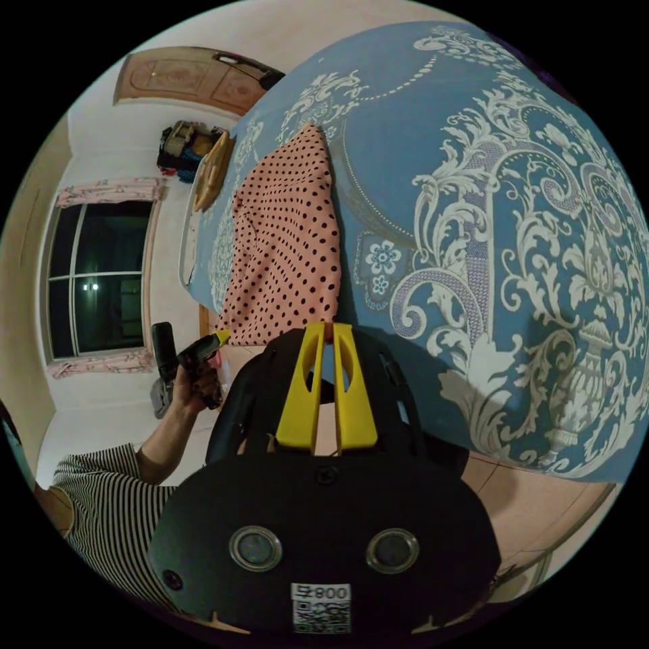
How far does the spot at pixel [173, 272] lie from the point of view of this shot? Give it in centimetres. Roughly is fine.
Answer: The camera is 252cm from the spot at pixel [173, 272].
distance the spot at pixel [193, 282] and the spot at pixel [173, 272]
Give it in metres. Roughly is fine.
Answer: approx 2.36m
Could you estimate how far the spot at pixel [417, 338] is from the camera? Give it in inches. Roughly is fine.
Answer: Approximately 8in.
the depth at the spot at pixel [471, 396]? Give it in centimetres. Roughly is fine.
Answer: Roughly 15cm from the viewpoint.
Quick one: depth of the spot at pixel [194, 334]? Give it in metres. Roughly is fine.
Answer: Maybe 3.02m.
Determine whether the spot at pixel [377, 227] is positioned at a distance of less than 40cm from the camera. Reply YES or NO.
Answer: YES
